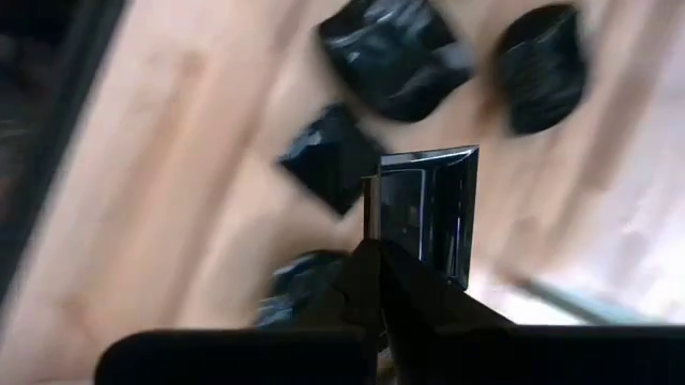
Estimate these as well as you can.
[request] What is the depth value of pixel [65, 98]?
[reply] 20.1 cm.
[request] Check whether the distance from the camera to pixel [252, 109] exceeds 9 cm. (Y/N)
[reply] Y.
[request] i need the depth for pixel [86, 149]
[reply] 20.8 cm.
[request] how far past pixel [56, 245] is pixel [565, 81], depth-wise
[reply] 5.6 cm.
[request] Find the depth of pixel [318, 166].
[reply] 23.6 cm.
